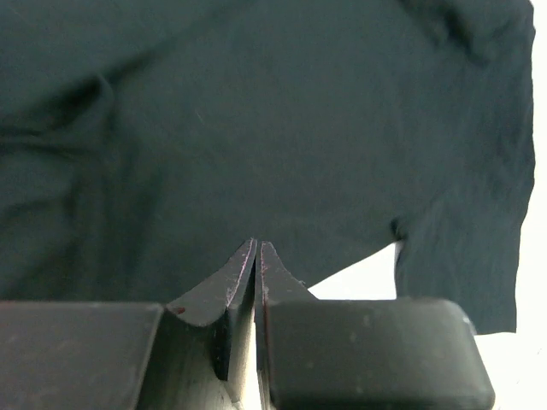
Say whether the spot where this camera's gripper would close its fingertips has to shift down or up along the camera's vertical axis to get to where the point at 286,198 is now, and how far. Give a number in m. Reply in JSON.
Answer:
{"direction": "up", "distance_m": 0.027}

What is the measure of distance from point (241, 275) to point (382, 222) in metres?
0.25

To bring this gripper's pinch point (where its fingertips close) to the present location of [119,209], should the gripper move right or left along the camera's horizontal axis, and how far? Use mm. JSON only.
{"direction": "left", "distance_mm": 98}

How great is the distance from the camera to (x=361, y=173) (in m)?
0.32

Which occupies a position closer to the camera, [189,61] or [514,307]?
[189,61]

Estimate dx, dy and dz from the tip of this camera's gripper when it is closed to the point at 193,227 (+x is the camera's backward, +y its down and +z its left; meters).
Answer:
(-0.101, -0.004, 0.052)

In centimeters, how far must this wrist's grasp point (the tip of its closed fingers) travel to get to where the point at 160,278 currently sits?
12.3

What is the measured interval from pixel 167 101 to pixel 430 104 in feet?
0.88

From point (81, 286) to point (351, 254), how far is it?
222mm

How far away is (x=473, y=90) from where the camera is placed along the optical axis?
1.235 ft

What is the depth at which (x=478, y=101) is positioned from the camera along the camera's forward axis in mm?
380

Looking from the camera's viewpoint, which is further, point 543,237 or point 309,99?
point 543,237

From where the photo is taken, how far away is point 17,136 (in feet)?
0.62

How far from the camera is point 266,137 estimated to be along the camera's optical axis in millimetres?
277

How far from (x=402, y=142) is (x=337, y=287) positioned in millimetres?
159

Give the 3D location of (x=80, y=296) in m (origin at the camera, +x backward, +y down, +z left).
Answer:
(-0.217, 0.057, 0.124)

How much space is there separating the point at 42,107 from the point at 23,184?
0.155 ft

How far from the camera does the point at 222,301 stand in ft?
0.27

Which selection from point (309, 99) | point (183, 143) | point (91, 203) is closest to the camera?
point (91, 203)

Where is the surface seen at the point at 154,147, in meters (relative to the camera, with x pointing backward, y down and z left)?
(-0.239, -0.045, 0.083)

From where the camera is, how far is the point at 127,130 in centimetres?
23.0

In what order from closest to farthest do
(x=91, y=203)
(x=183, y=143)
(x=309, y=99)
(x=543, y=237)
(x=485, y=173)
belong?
1. (x=91, y=203)
2. (x=183, y=143)
3. (x=309, y=99)
4. (x=485, y=173)
5. (x=543, y=237)

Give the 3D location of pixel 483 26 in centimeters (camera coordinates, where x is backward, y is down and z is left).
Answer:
(-37.4, -20.8, -24.2)

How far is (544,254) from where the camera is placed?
44.4cm

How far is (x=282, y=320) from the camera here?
34 millimetres

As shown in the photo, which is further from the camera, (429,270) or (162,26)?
(429,270)

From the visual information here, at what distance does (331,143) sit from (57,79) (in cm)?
21.1
